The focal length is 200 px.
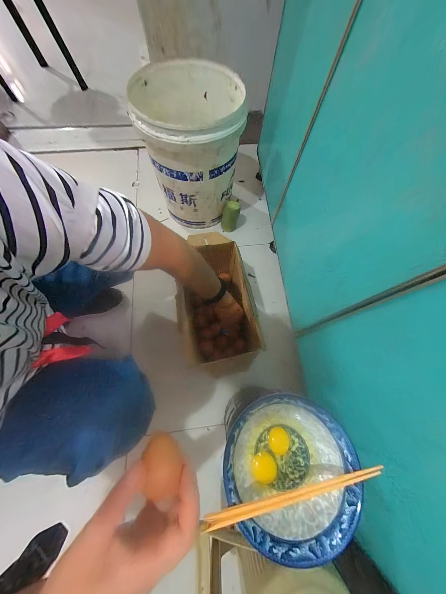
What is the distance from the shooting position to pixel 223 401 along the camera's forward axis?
1.946 ft

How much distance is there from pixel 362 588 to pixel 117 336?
0.752 meters

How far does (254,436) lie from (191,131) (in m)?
0.626

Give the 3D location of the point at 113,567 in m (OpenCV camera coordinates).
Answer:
(-0.079, 0.195, 0.141)

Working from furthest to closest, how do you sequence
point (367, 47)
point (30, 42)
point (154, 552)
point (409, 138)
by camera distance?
point (30, 42) > point (409, 138) > point (367, 47) > point (154, 552)

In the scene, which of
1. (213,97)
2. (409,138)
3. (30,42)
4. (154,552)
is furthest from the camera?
(30,42)

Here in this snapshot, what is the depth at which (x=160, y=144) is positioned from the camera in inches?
18.44

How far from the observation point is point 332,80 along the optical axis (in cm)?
34.9

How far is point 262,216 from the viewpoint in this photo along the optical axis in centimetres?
81.6

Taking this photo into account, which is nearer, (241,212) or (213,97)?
(213,97)

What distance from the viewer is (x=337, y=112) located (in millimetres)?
411

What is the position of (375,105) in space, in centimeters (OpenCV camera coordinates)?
(32.2, -40.5, 41.2)

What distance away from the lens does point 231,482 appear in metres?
0.262

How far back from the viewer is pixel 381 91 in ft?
1.288

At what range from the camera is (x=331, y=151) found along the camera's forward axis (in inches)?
19.58

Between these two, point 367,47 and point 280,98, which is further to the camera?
point 280,98

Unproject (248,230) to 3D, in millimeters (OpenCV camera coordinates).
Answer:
(105, -271, 800)

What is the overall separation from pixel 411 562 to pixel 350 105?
2.513 feet

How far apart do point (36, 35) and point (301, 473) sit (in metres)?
1.878

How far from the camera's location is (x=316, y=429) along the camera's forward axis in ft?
0.989

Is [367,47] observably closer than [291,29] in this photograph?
Yes

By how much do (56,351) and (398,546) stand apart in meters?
0.602
